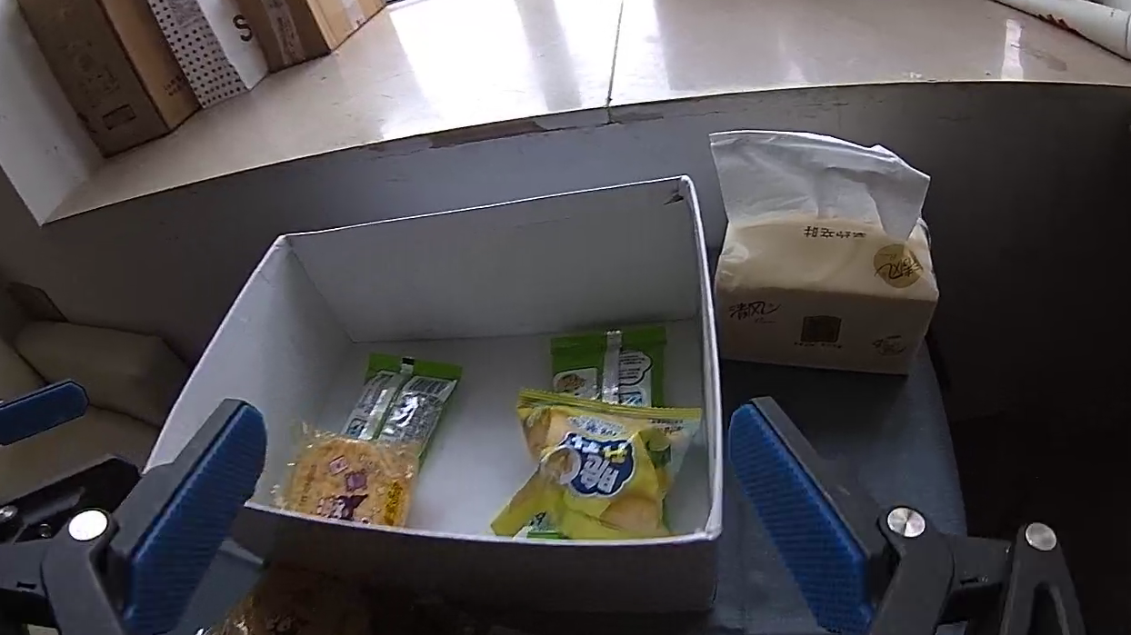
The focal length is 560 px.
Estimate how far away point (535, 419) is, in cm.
29.8
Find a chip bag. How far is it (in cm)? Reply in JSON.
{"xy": [610, 462], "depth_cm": 24.1}
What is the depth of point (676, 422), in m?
0.296
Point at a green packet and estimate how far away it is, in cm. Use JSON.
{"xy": [615, 363], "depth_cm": 34.7}
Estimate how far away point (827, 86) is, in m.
0.317
